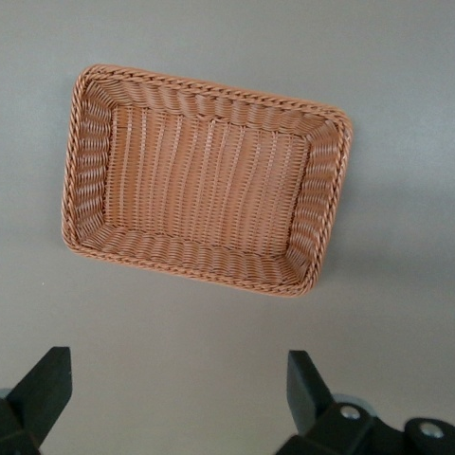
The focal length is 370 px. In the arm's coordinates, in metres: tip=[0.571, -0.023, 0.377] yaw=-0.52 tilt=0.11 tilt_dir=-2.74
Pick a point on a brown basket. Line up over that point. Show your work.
Brown basket: pixel (85, 161)
Spot straight below the gripper: (213, 228)
Gap right in the image ≈ -0.167 m
Gap up in the image ≈ 0.098 m
Image right, in the arm's axes = (cos(yaw), sin(yaw)) = (cos(-0.52), sin(-0.52)) = (0.868, -0.497)
Image up, in the arm's axes = (-sin(yaw), cos(yaw)) = (0.497, 0.868)
Move = gap right × image right + gap up × image up = -0.167 × (0.868, -0.497) + 0.098 × (0.497, 0.868) = (-0.096, 0.168) m
New position = tip + move = (0.571, -0.023) + (-0.096, 0.168) = (0.475, 0.145) m
Distance to move = √((-0.096)² + 0.168²) = 0.193 m
Lined up to begin with (within 0.02 m)? 0.193 ≥ 0.02, so no
